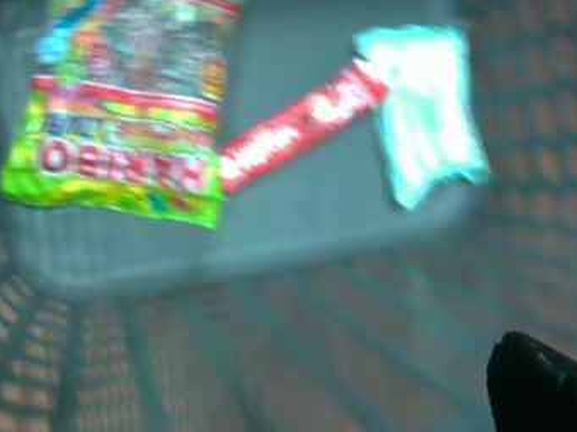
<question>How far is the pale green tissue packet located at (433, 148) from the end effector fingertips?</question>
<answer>The pale green tissue packet located at (433, 148) is 35.5 centimetres away.</answer>
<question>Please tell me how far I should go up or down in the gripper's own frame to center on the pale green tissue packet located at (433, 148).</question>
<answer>The up/down move of the end effector in its own frame that lines it up with the pale green tissue packet located at (433, 148) is 9.5 centimetres down.</answer>
